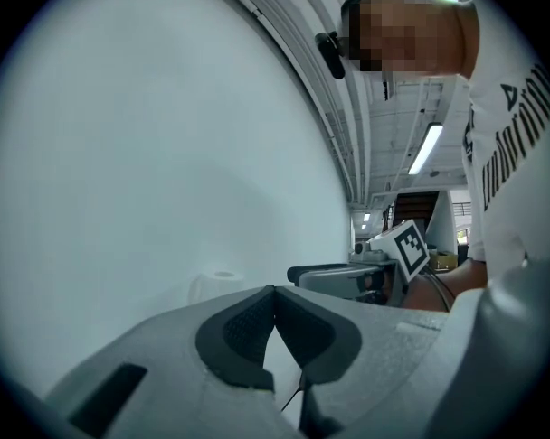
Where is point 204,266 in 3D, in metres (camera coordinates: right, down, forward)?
(-0.149, 0.099, 0.263)

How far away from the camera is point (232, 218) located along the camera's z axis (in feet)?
1.112

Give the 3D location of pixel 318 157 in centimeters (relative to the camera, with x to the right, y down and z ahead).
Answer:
(40.4, -57.4, 116.9)

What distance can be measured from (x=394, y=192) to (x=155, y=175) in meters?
3.950

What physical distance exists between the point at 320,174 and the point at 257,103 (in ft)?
2.797

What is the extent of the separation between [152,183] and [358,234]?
26.828 ft

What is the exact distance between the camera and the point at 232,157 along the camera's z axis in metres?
0.349

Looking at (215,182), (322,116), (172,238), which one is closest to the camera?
(172,238)

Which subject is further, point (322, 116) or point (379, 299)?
point (322, 116)

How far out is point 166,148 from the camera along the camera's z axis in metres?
0.206

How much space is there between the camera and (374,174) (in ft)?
8.441

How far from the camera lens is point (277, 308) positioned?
0.095m

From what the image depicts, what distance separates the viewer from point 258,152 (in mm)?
445

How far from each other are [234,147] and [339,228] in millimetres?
2056

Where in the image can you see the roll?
(221, 285)

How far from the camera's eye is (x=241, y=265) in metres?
0.351

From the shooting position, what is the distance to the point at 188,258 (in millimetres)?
236
